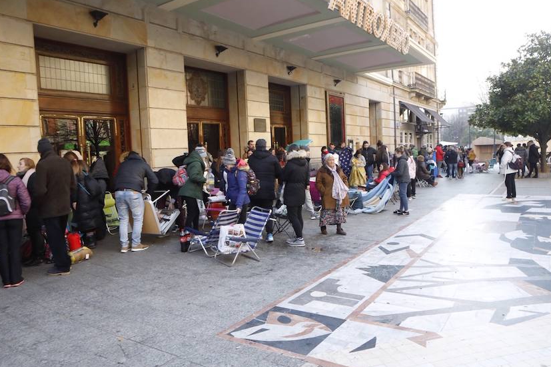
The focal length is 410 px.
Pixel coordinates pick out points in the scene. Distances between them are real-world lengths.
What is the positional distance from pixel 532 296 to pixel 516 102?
1782 centimetres

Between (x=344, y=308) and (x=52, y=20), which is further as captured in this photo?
(x=52, y=20)

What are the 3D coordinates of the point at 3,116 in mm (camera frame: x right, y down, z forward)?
(-4956, -1228, 7381)

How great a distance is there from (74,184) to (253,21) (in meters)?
7.49

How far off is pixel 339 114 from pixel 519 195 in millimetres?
8187

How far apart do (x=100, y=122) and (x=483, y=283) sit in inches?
345

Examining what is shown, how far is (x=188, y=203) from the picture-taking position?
735 centimetres

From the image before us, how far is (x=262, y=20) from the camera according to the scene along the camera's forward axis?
11.4 metres

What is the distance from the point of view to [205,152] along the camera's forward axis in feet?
24.9

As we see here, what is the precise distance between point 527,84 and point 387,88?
7.21m

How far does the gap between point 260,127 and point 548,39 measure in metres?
15.3

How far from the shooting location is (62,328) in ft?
13.1

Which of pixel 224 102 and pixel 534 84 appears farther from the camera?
pixel 534 84

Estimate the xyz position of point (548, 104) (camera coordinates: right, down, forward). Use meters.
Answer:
(12.29, -3.57, 18.31)

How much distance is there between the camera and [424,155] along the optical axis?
1943cm

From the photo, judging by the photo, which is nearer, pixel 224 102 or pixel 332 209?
pixel 332 209

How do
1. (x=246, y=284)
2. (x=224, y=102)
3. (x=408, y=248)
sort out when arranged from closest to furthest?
(x=246, y=284) → (x=408, y=248) → (x=224, y=102)

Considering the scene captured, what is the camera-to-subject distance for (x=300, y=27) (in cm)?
1208

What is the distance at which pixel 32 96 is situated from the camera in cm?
778

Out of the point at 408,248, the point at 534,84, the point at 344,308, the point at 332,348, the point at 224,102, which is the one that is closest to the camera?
the point at 332,348

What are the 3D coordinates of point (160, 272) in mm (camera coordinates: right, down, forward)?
(-1652, 1278, 5827)

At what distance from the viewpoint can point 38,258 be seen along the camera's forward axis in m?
6.45

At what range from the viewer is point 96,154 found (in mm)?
9712
